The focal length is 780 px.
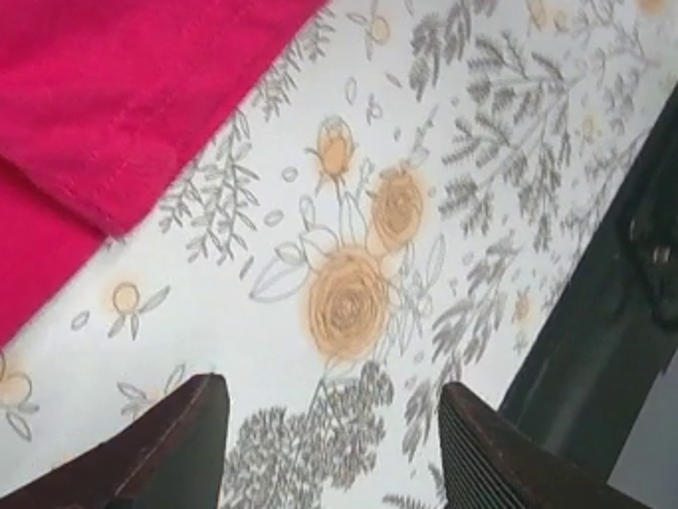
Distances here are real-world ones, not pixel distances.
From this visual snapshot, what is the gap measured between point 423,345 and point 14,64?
0.19m

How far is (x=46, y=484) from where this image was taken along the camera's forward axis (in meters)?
0.09

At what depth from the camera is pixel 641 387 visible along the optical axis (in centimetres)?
45.0

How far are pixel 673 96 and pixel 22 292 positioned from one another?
0.38 m

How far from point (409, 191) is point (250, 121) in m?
0.08

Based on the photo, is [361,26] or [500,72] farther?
[500,72]

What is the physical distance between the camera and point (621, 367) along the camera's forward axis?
0.43 meters

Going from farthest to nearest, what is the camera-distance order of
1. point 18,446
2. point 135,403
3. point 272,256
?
1. point 272,256
2. point 135,403
3. point 18,446

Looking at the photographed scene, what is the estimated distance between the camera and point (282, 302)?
0.26 m

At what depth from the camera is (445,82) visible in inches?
12.07

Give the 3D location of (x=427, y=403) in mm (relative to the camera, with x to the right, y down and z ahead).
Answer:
(36, 61, 316)

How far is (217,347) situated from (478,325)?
13.5cm

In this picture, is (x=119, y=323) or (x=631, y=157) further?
(x=631, y=157)

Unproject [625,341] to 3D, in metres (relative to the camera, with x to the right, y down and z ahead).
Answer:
(0.159, 0.049, 0.430)

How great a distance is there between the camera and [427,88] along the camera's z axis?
299mm

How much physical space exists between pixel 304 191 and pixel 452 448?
15.0 centimetres

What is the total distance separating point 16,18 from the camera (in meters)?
0.18

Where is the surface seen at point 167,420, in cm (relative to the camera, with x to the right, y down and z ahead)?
(-2.6, 2.5, 11.5)

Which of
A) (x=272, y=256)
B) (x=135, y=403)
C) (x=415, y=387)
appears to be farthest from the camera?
(x=415, y=387)

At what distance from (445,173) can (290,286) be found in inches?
3.46

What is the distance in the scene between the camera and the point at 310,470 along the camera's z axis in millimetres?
275

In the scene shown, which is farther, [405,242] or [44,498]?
[405,242]

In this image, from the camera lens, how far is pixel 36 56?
18.5 cm
